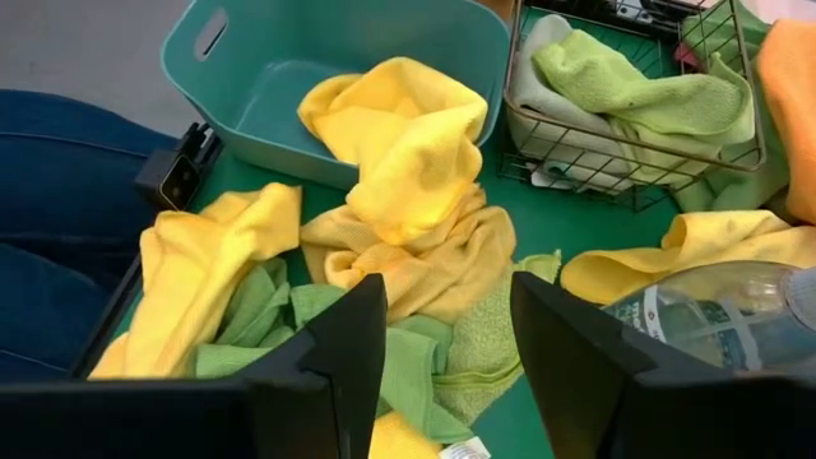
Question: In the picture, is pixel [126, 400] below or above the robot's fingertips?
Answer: Below

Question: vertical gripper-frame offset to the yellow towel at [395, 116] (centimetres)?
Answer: 1.2 centimeters up

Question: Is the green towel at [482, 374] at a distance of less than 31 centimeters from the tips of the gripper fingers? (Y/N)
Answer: Y

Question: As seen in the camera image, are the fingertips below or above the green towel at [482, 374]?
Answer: Above

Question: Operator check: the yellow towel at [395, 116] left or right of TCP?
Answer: Left

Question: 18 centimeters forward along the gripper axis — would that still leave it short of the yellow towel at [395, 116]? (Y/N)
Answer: Y

